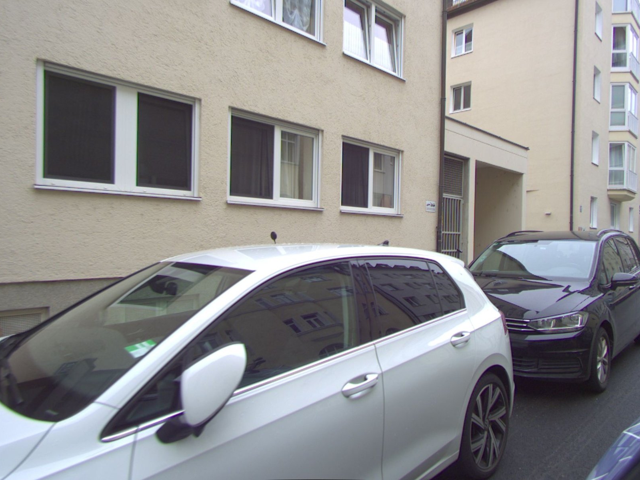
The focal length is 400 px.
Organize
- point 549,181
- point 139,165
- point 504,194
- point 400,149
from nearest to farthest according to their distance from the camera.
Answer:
point 139,165 → point 400,149 → point 504,194 → point 549,181

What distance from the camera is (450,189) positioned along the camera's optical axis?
10.6 meters

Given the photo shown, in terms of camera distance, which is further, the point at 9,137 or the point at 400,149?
the point at 400,149

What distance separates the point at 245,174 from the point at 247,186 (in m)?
0.19

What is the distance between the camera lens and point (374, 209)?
26.0 feet

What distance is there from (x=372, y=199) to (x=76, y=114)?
557cm

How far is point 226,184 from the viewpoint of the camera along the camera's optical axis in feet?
18.5

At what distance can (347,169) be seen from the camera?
757cm

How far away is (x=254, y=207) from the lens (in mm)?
5973

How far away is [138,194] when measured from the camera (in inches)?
192

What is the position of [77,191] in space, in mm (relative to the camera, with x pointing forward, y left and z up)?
(4455, 2742, 524)

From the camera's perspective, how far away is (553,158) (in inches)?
668

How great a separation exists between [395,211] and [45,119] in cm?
617

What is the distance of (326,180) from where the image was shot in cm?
693

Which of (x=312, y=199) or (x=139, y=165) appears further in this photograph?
(x=312, y=199)

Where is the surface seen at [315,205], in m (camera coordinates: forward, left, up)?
(6.91, 0.09, 0.57)

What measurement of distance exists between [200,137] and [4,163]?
219 cm

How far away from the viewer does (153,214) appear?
16.5 feet

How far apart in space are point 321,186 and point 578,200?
14234 mm

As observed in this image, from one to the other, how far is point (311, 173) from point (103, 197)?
350 centimetres

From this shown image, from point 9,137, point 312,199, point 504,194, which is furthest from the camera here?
point 504,194

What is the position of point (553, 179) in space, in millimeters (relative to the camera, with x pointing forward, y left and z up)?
(17010, -9948, 2484)

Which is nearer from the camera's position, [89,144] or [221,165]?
[89,144]
